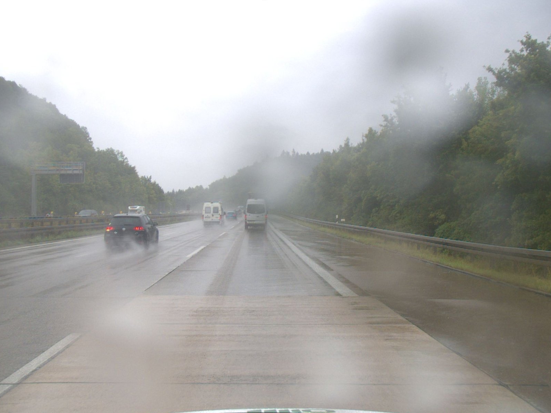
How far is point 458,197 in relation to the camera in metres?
30.7

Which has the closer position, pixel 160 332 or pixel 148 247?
pixel 160 332

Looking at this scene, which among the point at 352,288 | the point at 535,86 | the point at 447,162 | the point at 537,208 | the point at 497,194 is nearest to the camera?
the point at 352,288

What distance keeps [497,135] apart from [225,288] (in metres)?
17.2

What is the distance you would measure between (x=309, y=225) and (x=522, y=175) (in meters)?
37.1

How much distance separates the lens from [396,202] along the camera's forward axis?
1627 inches

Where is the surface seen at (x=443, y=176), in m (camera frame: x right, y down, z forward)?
(8.90, -1.55, 29.72)

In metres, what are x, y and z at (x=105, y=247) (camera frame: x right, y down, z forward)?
(-6.38, 1.47, 20.71)

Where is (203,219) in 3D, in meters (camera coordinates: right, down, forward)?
(-7.22, 1.26, 55.11)

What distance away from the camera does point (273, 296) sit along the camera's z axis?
9.81 meters

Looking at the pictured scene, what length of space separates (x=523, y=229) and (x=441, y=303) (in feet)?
40.2

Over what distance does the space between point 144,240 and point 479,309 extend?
14.8m

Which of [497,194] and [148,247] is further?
[497,194]

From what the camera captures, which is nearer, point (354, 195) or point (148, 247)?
point (148, 247)

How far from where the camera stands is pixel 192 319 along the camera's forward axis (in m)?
7.85

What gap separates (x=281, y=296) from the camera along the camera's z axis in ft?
32.2

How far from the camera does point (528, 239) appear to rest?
19.7 m

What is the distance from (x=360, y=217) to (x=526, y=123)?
32.8 m

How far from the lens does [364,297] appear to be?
1012 cm

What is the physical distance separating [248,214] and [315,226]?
8193 mm

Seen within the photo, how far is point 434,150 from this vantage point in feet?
103

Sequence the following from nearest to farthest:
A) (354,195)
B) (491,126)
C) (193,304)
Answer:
1. (193,304)
2. (491,126)
3. (354,195)

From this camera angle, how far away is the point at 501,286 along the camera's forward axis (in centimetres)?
1251
